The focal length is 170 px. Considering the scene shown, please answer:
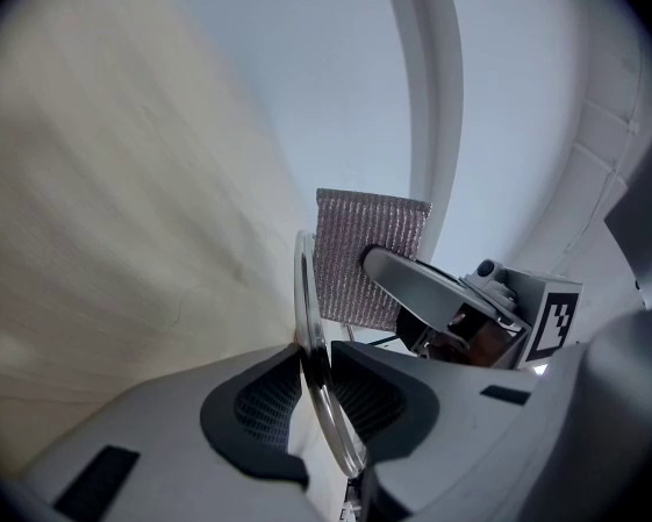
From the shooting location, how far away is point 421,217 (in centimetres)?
12.1

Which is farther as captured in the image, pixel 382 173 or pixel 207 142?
pixel 382 173

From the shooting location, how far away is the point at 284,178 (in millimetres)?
509

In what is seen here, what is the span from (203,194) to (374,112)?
0.763 meters

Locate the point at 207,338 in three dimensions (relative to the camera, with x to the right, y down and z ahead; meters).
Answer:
(-0.076, 0.051, 0.095)

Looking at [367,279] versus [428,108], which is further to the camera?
[428,108]

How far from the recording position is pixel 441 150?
0.677 m

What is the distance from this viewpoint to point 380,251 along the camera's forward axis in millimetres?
122

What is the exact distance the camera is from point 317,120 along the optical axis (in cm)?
56.9

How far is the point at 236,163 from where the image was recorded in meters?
0.208

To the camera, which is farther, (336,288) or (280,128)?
(280,128)

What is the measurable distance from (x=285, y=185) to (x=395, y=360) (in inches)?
20.69

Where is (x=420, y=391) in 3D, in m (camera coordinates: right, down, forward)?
(0.035, 0.049, 0.053)

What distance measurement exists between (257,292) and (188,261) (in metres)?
0.090

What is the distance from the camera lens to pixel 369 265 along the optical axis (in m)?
0.128

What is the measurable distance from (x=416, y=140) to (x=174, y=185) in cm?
93.8

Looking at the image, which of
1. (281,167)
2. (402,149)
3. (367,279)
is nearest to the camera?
(367,279)

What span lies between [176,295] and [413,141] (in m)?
0.964

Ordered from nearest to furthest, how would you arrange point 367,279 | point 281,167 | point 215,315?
1. point 215,315
2. point 367,279
3. point 281,167

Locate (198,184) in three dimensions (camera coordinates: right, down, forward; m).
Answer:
(-0.111, -0.066, 0.124)

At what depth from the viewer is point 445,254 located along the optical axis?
3.740ft

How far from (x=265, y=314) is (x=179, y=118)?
0.709ft

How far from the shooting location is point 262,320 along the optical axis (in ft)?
0.560
